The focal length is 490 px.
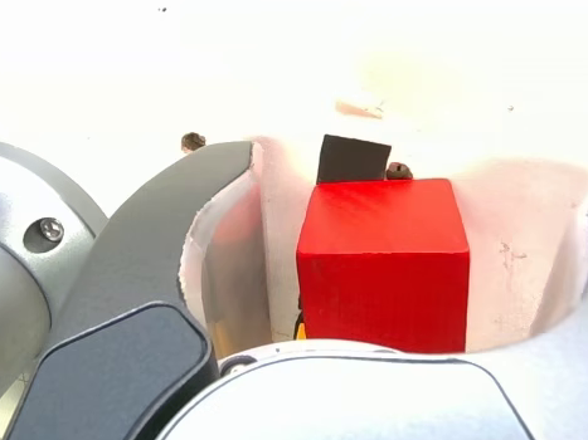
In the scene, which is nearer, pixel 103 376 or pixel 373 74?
pixel 103 376

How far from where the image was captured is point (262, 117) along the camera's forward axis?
147mm

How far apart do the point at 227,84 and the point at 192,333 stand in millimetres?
94

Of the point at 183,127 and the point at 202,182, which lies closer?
the point at 202,182

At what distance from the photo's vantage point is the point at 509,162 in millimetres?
143

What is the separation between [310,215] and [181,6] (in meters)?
0.070

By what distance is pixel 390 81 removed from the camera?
0.137 meters

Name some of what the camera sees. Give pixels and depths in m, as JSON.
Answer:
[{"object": "red cube", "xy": [384, 265], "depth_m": 0.118}]

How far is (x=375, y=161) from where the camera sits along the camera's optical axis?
148mm

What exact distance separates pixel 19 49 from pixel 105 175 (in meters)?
0.049

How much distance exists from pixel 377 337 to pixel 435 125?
2.41 inches

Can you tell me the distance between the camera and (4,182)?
6.20 inches

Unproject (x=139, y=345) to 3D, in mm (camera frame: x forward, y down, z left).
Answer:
(68, 18, 22)

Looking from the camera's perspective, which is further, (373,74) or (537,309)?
(537,309)

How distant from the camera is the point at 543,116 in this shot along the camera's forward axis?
13.6 centimetres

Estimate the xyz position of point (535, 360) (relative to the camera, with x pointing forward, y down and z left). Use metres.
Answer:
(0.062, 0.017, -0.029)

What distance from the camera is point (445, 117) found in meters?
0.140

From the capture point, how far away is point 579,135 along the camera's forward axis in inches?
5.38
